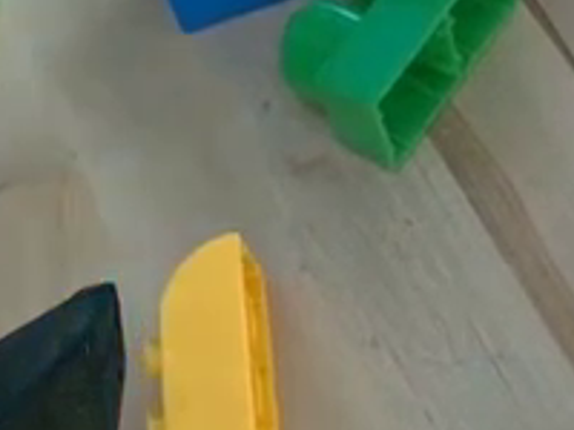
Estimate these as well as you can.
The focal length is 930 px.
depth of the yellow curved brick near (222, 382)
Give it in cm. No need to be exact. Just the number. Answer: 20
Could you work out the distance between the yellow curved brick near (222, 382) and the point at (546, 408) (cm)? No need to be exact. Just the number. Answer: 8
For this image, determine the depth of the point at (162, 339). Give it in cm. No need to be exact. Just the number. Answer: 21
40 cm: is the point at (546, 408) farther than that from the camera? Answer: No.
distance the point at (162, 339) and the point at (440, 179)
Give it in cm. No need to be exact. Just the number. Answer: 9
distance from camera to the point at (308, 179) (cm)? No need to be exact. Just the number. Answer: 25
